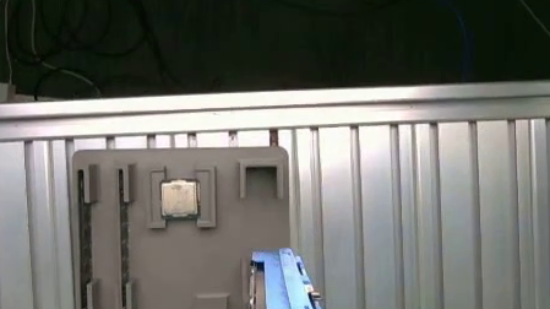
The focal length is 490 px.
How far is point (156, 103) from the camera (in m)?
0.471
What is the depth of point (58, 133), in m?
0.470
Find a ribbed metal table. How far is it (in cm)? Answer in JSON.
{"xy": [456, 244], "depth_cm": 48.7}
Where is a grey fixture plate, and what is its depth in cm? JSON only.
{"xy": [114, 281], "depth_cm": 46.3}
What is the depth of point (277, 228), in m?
0.474
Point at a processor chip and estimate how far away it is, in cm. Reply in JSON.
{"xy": [180, 196], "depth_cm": 45.4}
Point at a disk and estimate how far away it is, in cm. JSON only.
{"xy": [283, 298], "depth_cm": 17.9}
